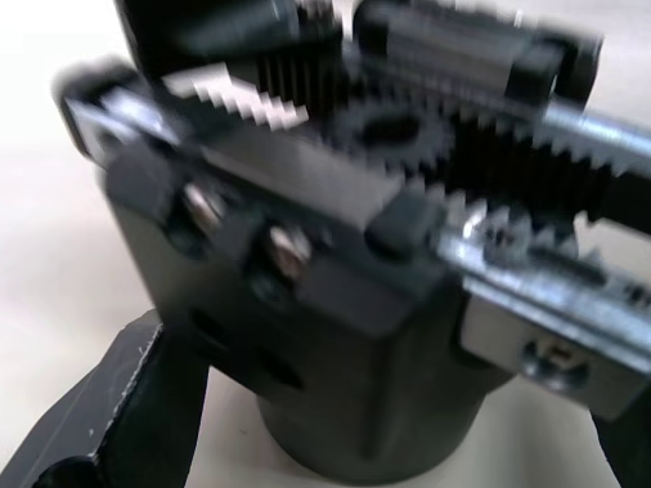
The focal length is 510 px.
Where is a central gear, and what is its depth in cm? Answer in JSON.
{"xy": [396, 133], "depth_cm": 6.9}
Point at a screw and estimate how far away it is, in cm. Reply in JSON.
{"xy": [291, 249], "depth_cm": 5.7}
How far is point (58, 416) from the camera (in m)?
0.064
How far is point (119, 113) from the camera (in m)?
0.067
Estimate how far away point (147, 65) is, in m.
0.073
